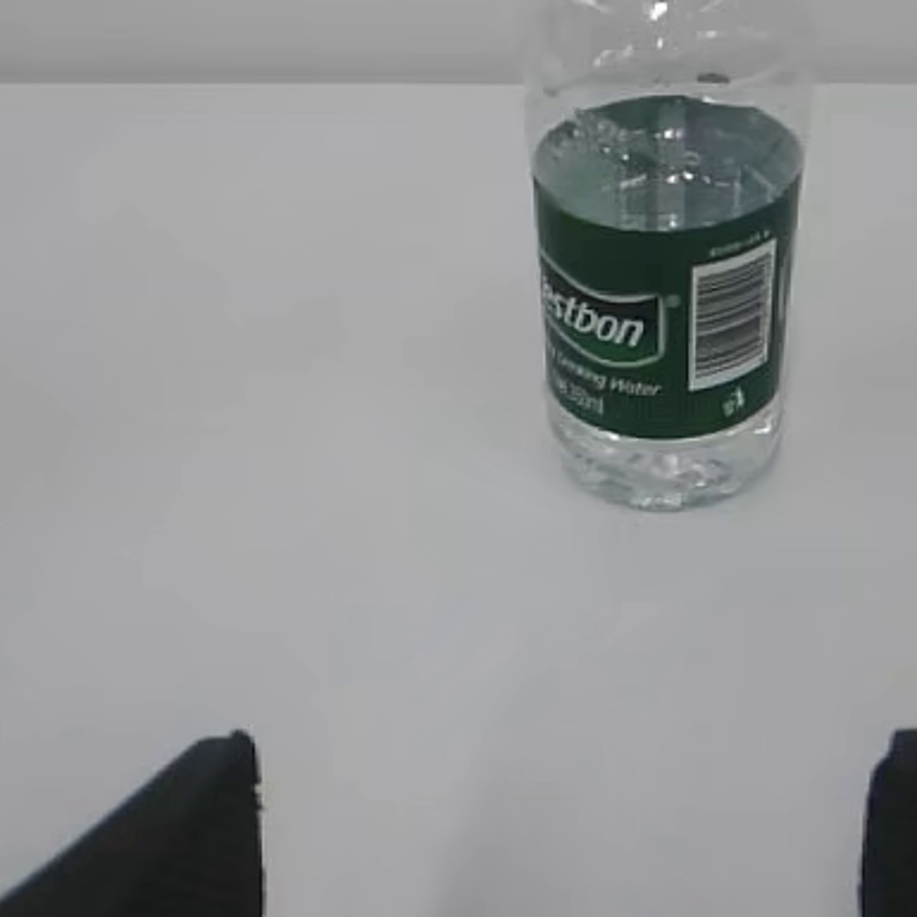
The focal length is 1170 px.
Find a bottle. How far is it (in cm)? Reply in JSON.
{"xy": [668, 105], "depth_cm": 22.1}
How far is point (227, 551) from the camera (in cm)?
28.7
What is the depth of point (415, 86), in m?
0.494
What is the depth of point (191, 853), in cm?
9.8
